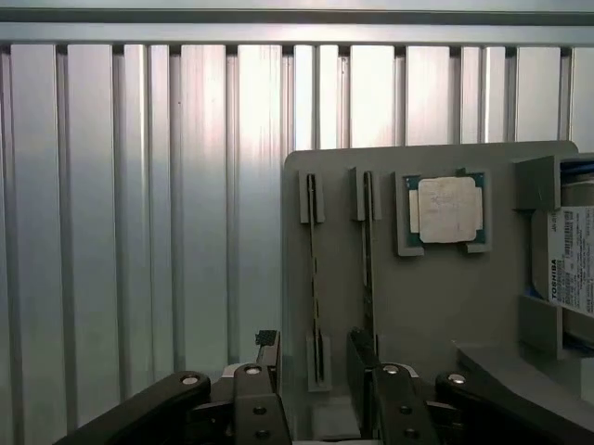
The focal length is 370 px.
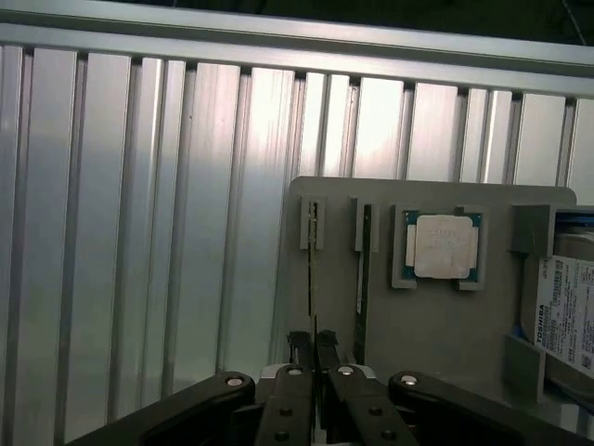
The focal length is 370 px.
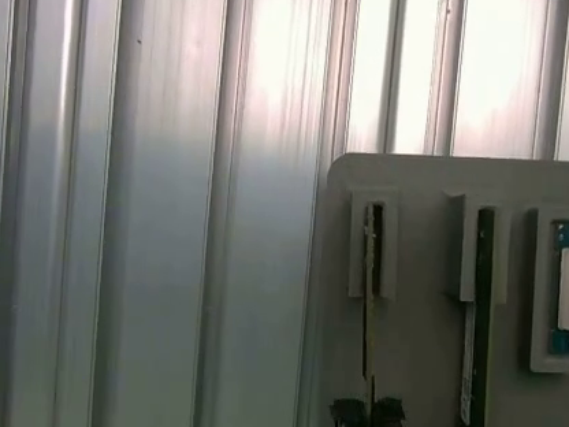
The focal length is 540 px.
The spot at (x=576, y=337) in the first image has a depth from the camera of 21 centimetres.
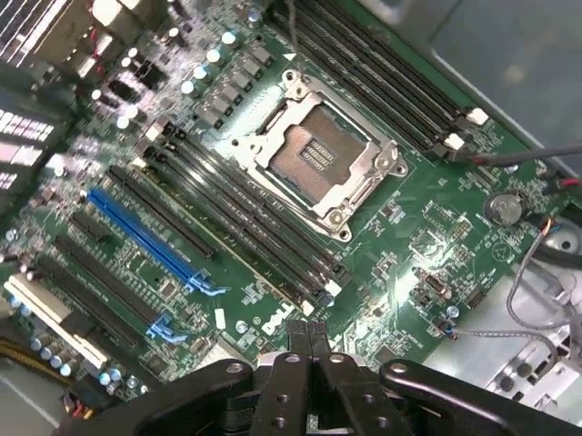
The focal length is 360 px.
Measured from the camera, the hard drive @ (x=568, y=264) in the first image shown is 21 centimetres away.
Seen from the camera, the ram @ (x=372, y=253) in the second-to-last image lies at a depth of 17 centimetres.
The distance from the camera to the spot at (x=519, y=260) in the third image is 18 centimetres.
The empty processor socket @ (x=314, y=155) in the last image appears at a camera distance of 24 centimetres.
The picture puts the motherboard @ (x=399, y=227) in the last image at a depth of 24 centimetres.
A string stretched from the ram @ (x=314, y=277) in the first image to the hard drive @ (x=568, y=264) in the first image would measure 15 centimetres.
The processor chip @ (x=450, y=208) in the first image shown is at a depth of 24 centimetres.
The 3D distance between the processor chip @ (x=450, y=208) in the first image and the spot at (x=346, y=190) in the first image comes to 7 centimetres.
